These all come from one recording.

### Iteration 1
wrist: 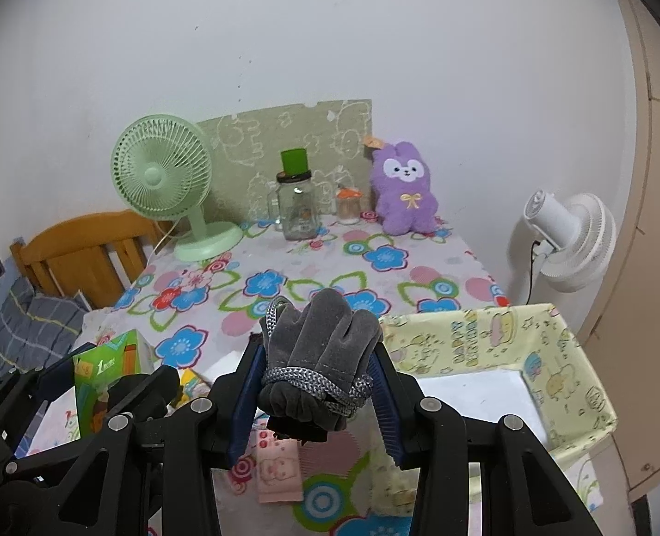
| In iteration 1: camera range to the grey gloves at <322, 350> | 10.2 cm. |
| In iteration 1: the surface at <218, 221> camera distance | 69.1 cm. |

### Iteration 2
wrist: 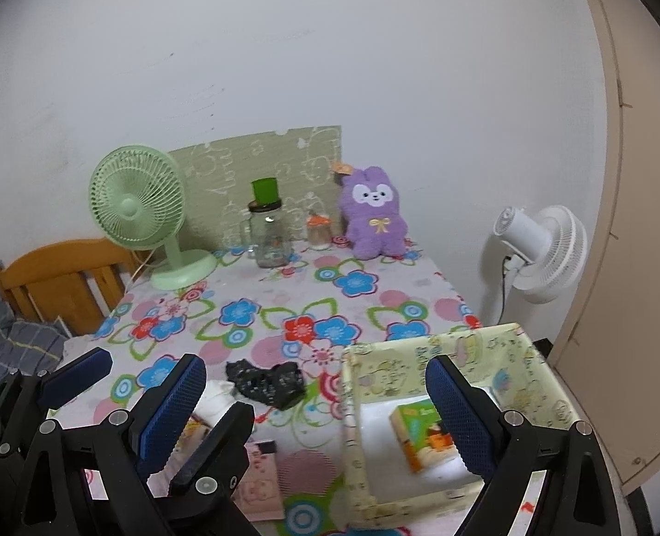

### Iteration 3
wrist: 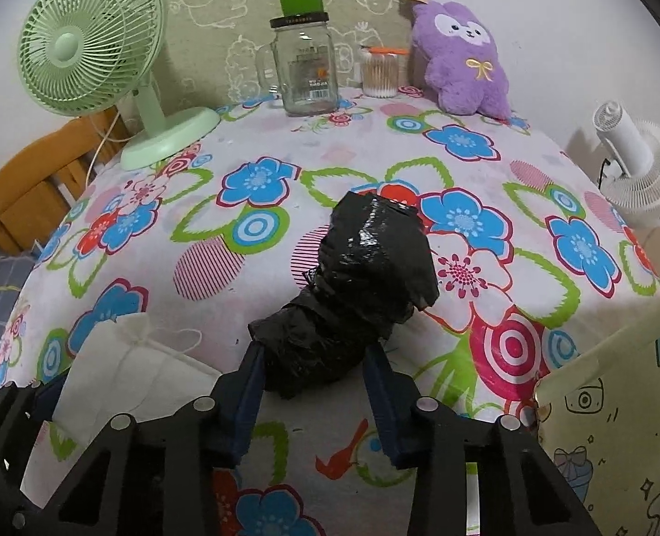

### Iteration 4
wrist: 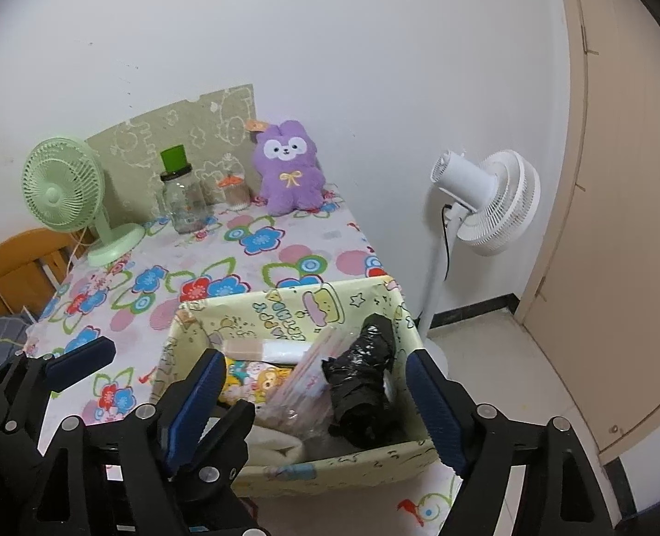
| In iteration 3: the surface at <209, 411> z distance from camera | 6.8 cm. |
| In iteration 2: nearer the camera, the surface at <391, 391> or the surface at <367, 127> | The surface at <391, 391>. |
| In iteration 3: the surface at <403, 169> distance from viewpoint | 23.2 cm. |
